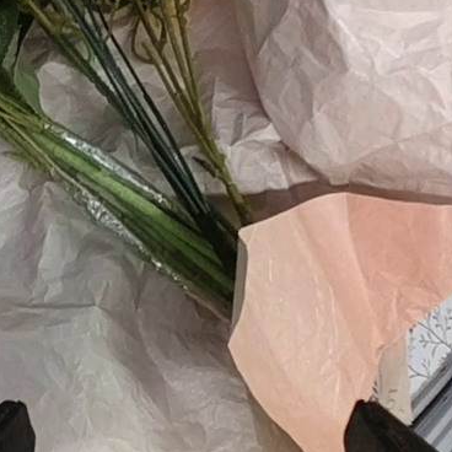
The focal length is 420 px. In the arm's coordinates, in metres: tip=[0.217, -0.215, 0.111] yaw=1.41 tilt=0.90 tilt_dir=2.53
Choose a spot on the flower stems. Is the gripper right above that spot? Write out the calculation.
Flower stems: at (155, 209)
Spot straight below the gripper: (82, 391)
Error right in the image ≈ 0.027 m
Error up in the image ≈ 0.088 m
Image right, in the arm's axes = (cos(yaw), sin(yaw)) = (cos(1.41), sin(1.41)) = (0.160, 0.987)
Image up, in the arm's axes = (-sin(yaw), cos(yaw)) = (-0.987, 0.160)
Move = error right × image right + error up × image up = 0.027 × (0.160, 0.987) + 0.088 × (-0.987, 0.160) = (-0.083, 0.041) m
New position = tip + move = (0.217, -0.215) + (-0.083, 0.041) = (0.134, -0.174) m
Length of the move = √((-0.083)² + 0.041²) = 0.093 m
Lined up (within 0.02 m)? 0.093 ≥ 0.02, so no
